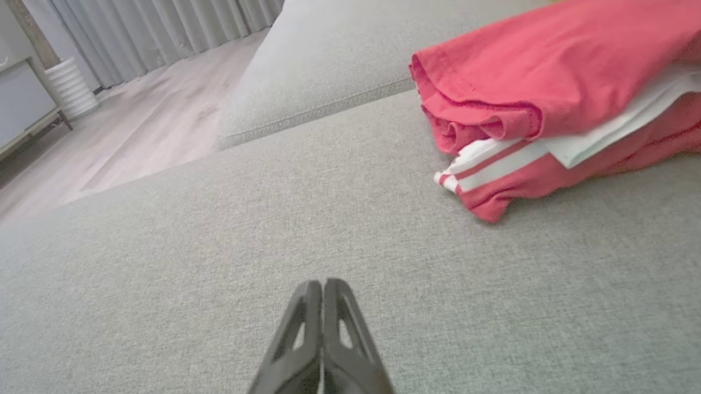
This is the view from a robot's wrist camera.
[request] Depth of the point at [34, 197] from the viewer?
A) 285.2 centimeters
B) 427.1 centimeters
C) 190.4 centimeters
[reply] C
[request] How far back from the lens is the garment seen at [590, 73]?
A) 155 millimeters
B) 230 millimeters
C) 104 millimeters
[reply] B
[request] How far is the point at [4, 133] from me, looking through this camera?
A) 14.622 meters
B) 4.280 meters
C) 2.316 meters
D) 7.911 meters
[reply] C
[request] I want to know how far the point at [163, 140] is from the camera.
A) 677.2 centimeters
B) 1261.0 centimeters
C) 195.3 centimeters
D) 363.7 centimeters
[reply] C
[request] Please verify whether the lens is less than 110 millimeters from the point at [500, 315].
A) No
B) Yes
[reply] A
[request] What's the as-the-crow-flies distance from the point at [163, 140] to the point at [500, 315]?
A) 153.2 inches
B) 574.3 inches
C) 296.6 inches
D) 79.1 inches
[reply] D
